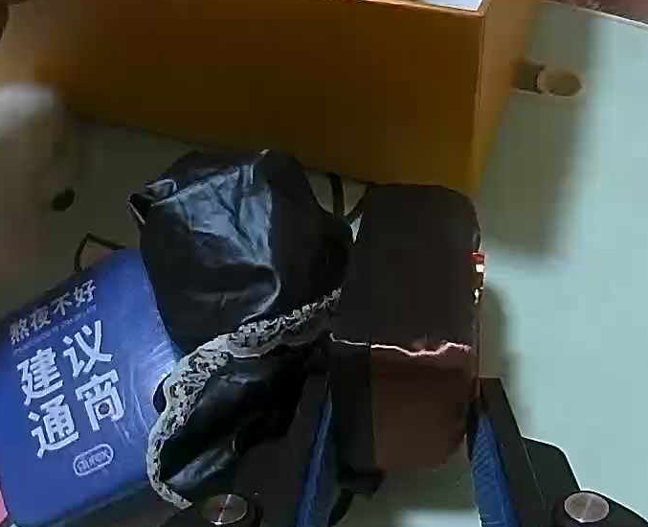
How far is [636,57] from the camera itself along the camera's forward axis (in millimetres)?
183

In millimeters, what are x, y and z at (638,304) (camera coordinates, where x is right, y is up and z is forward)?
(82, -11, 140)

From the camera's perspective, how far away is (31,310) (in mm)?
148

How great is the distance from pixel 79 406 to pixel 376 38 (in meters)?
0.11

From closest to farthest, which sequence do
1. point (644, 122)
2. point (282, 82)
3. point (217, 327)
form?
1. point (217, 327)
2. point (282, 82)
3. point (644, 122)

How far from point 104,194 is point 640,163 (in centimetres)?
17.5

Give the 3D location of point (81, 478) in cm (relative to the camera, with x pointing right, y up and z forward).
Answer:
(-5.7, -4.9, 12.2)

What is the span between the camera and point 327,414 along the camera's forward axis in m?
0.10

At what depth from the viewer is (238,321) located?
11.6 cm

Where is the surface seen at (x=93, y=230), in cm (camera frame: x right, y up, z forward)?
(-7.7, 1.0, 18.5)

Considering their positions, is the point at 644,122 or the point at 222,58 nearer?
the point at 222,58

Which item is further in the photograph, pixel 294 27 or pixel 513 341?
pixel 513 341

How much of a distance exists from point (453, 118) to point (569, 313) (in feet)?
0.20

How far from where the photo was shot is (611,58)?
0.606 ft

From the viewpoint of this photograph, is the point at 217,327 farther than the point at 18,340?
No

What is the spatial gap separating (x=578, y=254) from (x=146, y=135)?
0.486 ft

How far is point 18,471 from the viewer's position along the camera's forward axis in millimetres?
125

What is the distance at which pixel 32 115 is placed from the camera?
0.593ft

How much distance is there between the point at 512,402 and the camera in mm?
134

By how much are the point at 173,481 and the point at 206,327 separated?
0.106 ft

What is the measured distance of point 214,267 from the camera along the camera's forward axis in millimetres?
121

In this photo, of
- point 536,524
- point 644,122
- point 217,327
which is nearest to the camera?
point 536,524
